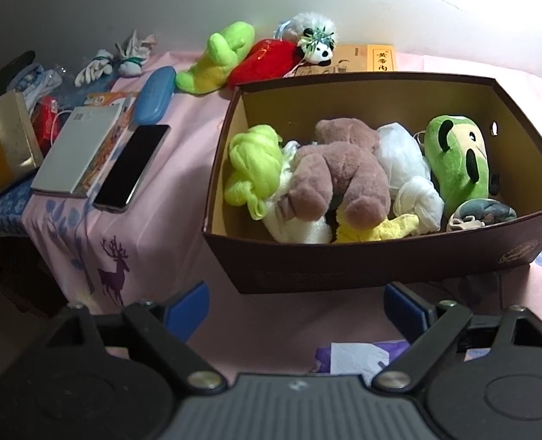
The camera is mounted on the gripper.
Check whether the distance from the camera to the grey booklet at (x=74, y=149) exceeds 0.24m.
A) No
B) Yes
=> B) Yes
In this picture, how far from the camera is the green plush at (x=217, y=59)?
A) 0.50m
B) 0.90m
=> A) 0.50m
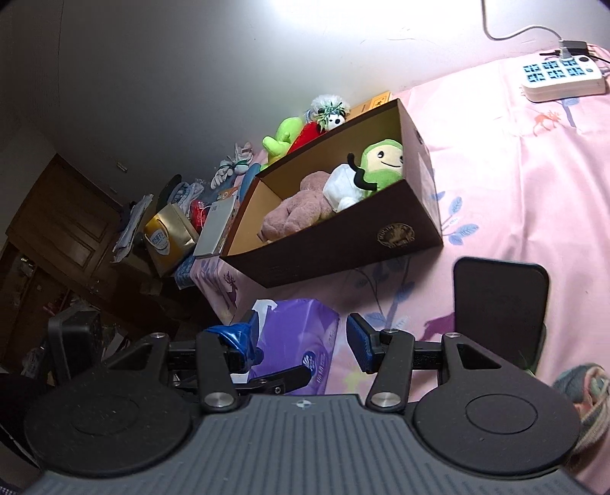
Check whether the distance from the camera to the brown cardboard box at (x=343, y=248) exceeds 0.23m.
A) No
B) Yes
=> B) Yes
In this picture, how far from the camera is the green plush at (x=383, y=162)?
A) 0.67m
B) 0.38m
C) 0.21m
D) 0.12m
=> B) 0.38m
